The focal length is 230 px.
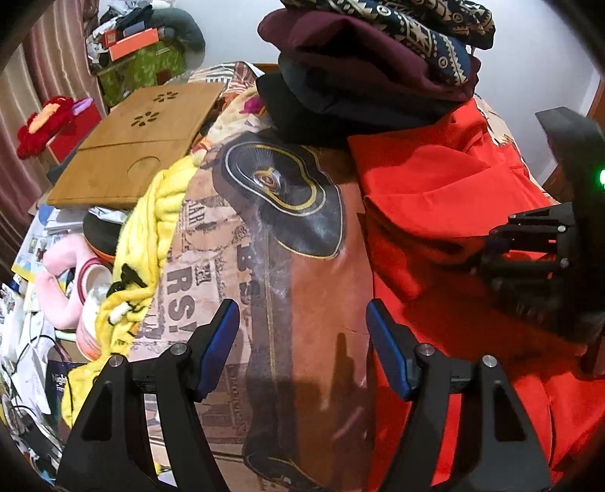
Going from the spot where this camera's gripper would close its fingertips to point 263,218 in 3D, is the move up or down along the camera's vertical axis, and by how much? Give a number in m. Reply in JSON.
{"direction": "up", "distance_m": 0.054}

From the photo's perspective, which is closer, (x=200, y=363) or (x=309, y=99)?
(x=200, y=363)

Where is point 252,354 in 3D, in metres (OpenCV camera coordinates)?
(-0.035, 0.075, 0.143)

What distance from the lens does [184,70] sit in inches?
41.64

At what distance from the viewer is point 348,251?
0.188 metres

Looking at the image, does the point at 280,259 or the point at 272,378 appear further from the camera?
the point at 280,259

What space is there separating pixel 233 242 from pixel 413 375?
146 millimetres

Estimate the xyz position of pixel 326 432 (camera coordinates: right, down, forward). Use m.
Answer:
(0.016, 0.133, 0.123)

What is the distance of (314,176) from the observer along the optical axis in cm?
21.1

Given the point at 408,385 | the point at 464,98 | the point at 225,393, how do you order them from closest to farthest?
the point at 408,385, the point at 225,393, the point at 464,98

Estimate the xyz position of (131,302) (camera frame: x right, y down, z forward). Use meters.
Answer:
(-0.175, 0.060, 0.183)

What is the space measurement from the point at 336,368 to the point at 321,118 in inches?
9.20

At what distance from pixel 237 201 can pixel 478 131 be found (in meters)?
0.311

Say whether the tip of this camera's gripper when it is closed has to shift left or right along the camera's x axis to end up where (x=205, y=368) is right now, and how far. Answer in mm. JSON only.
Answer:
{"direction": "left", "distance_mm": 34}

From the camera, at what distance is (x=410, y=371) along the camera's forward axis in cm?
6.4

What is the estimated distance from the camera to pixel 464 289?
135 millimetres

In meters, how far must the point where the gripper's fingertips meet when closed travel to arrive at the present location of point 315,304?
0.034

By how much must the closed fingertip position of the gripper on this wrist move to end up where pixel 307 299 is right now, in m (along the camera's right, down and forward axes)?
(0.004, 0.004, 0.031)

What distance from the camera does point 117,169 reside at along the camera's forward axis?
305 mm

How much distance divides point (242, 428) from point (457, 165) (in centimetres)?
30.9

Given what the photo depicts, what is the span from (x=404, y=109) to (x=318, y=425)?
287 mm

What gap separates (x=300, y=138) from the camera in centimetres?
23.8

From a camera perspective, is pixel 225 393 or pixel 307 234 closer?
pixel 225 393

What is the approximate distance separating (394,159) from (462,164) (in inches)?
3.25

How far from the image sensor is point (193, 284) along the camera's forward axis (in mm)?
165

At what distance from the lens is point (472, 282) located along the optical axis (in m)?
0.129

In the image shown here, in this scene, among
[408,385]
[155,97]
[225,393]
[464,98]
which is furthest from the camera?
[155,97]
